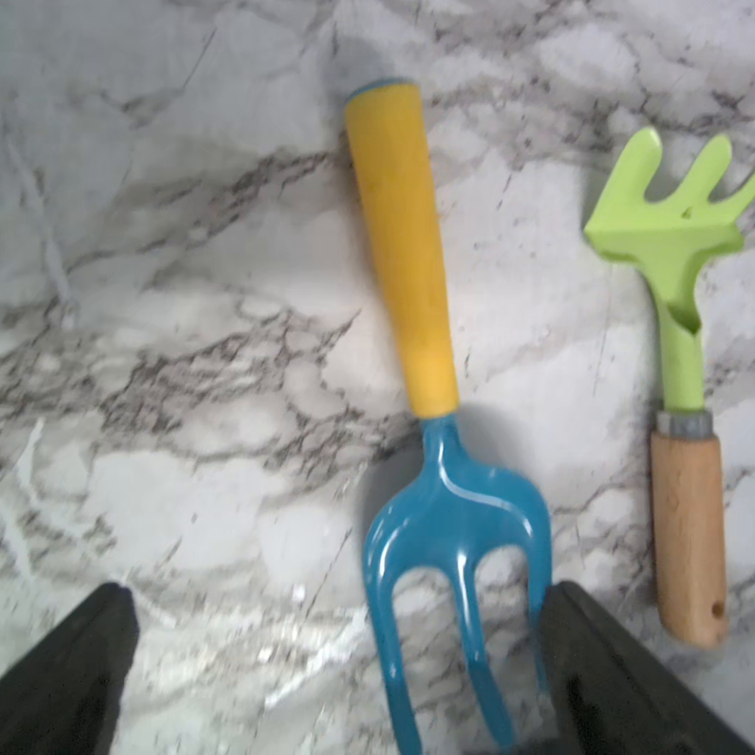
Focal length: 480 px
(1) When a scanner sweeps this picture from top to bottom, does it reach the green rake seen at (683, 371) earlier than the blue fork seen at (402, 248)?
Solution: No
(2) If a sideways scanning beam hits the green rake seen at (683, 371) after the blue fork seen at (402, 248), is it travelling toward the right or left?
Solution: Right
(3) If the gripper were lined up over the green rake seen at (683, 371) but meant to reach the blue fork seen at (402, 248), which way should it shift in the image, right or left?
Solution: Left
